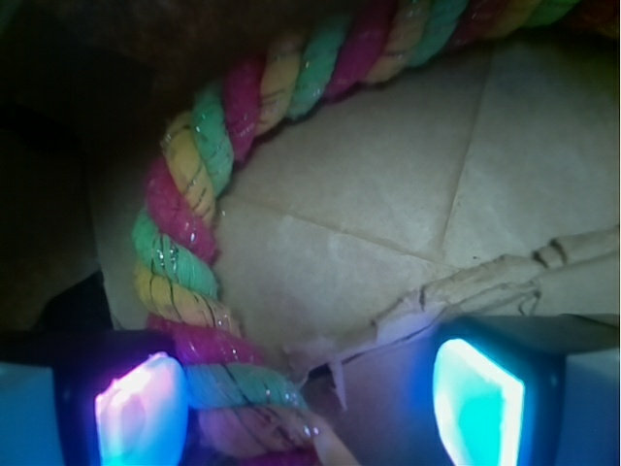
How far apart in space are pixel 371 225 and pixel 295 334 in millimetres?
31

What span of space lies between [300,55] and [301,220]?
1.54 inches

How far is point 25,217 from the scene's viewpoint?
0.08 m

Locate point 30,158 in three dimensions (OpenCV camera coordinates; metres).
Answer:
(-0.072, -0.022, 0.082)

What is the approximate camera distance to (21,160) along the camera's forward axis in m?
0.08

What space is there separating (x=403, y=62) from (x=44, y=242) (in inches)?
4.05

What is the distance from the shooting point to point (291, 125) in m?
0.08

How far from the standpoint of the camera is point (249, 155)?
0.278 feet

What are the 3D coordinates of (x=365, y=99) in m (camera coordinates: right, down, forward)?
(0.018, -0.036, 0.081)

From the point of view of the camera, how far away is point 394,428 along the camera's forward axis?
0.07 m

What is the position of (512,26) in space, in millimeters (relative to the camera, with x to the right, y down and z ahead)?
(52, -50, 70)

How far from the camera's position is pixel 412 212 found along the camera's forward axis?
7.5 cm

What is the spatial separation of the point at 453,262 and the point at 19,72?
0.389 ft

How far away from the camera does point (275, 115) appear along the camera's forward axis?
0.08m

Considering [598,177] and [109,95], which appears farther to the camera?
[109,95]

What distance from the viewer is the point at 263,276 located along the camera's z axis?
0.08 metres

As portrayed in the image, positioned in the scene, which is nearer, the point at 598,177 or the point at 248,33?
the point at 598,177

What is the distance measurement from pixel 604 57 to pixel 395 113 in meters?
0.06

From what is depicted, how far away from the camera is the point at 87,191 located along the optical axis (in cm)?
9.2

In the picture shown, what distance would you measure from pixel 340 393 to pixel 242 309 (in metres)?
0.03
